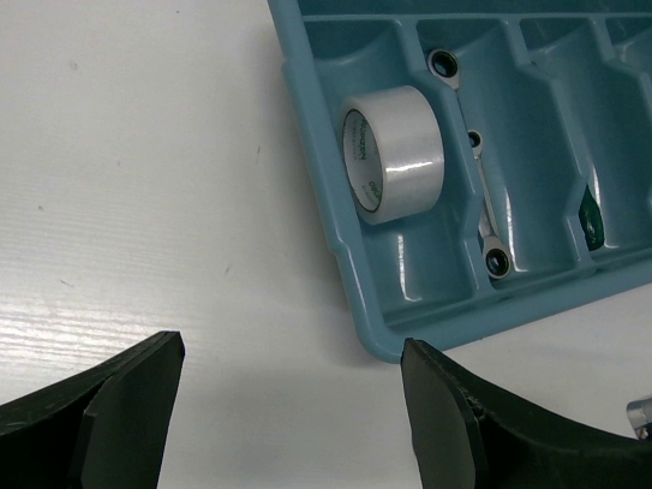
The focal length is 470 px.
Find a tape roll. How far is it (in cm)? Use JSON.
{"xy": [392, 132], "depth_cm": 32.5}
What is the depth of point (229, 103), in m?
0.391
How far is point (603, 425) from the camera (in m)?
0.475
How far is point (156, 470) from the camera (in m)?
0.123
